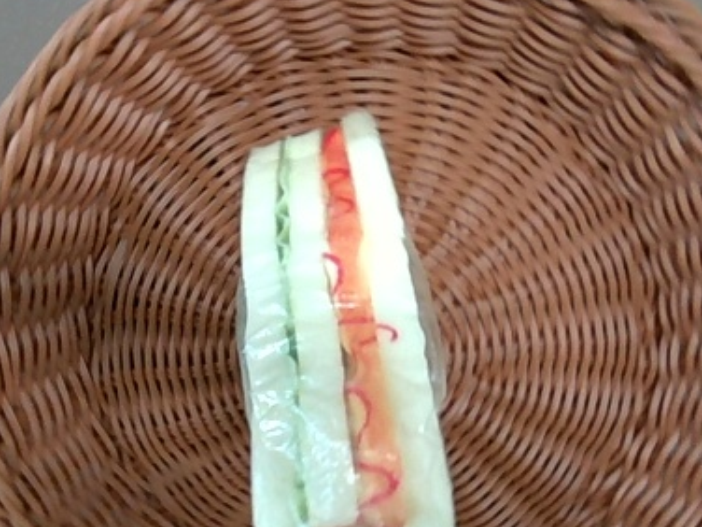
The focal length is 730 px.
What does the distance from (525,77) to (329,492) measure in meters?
0.168

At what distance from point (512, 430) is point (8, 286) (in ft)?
0.636

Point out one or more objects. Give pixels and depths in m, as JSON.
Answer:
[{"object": "basket", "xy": [96, 256], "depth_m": 0.276}, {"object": "sandwich", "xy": [338, 385], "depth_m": 0.190}]

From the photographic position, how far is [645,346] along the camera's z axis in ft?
0.918

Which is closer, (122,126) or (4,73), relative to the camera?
(122,126)

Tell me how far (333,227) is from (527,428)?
4.80 inches

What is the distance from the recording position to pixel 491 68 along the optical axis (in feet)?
0.881

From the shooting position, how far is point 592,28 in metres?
0.235

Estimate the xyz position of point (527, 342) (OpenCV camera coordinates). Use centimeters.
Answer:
(6.7, 3.1, 27.6)

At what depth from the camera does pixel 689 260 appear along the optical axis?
0.858ft

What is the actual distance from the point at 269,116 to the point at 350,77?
1.28 inches

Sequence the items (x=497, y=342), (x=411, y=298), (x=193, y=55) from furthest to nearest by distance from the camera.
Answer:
(x=497, y=342), (x=193, y=55), (x=411, y=298)

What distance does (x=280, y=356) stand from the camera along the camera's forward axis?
197 millimetres

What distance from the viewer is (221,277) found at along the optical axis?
0.276m

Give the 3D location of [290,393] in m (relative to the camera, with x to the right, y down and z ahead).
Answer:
(-0.016, 0.035, 0.191)

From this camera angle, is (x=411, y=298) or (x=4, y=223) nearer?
(x=411, y=298)

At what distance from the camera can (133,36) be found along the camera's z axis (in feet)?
0.758

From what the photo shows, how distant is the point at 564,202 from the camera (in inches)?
10.68
